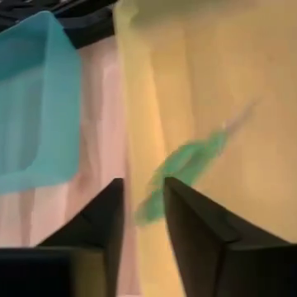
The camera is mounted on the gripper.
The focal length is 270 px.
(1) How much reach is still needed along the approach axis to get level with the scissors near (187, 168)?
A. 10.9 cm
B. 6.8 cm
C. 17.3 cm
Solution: A.
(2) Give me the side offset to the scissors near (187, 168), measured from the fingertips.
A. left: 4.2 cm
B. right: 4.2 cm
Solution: B.
